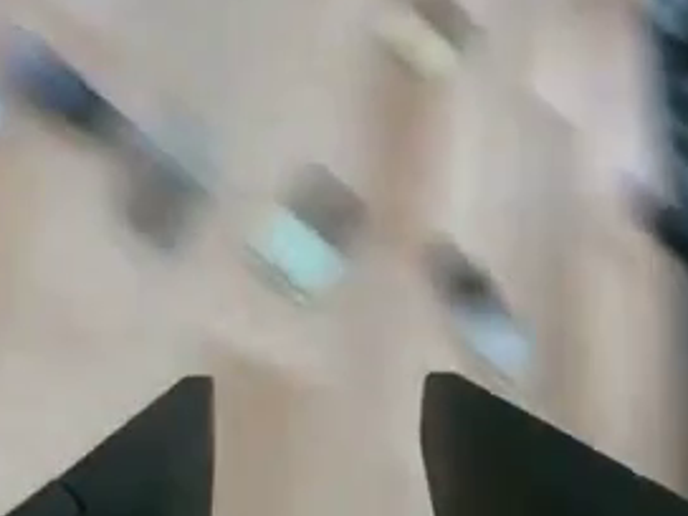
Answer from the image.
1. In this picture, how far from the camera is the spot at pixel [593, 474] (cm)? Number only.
7.8
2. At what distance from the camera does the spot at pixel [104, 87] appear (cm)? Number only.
36.9
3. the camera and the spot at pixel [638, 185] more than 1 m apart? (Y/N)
N
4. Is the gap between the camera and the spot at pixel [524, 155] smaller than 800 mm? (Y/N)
Y
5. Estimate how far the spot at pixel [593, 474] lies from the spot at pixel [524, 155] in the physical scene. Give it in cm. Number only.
39.7
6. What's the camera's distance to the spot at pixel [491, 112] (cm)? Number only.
46.9
